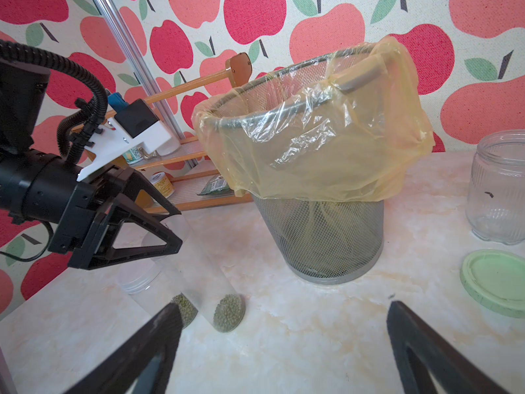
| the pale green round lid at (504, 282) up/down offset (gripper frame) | 127 mm down. |
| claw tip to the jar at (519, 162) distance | 321 mm. |
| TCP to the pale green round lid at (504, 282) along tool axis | 134 mm. |
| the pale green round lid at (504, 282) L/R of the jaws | Right. |
